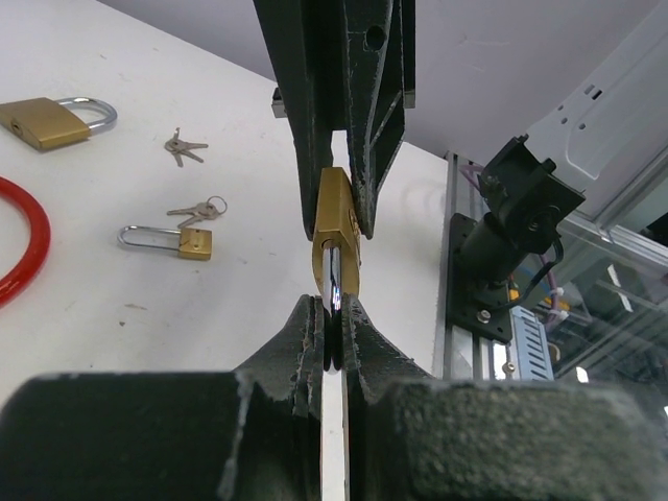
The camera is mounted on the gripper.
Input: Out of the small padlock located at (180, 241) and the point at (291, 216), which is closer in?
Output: The small padlock located at (180, 241)
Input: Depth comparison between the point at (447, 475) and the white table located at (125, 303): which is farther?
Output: The white table located at (125, 303)
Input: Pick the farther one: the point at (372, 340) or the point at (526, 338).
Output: The point at (526, 338)
